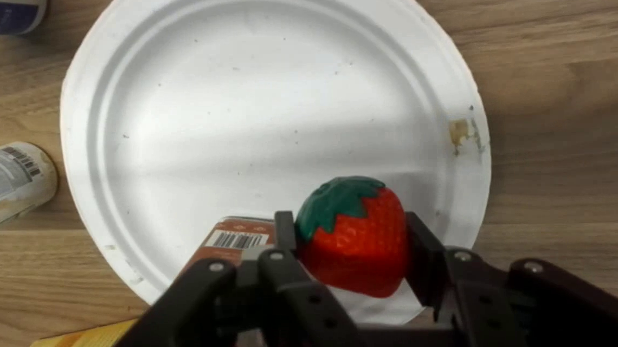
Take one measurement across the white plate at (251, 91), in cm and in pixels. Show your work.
Real span ≈ 20.8 cm
Edge pixels: (64, 157), (475, 86)
Span in the image = sqrt((475 - 64)^2 + (157 - 86)^2) = 417 px
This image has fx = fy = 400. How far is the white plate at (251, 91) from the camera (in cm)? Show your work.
Distance from the camera = focal length * real span / span in the image = 400 * 20.8 / 417 = 20.0 cm
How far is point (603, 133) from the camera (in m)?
0.18
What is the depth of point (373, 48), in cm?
17.4
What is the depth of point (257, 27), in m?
0.19
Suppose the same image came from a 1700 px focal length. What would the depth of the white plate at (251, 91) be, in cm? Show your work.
Distance from the camera = focal length * real span / span in the image = 1700 * 20.8 / 417 = 84.8 cm
